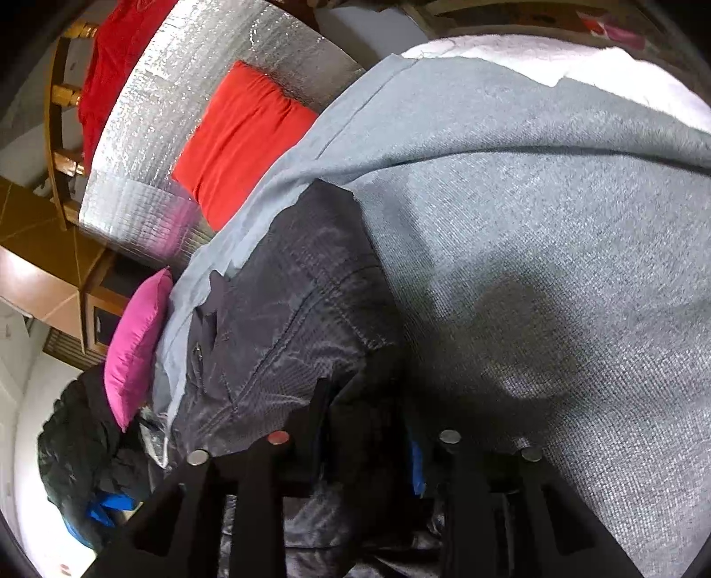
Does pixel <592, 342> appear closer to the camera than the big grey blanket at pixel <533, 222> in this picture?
Yes
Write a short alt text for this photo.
A robot gripper reaches toward a dark garment on a grey-covered bed, with bright cushions beyond.
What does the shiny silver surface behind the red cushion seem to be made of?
It looks like a foil-faced, reflective sheet, perhaps insulation.
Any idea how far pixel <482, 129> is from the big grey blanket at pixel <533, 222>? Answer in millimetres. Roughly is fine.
~63 mm
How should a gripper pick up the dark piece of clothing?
Pinch a raised fold and lift gently.
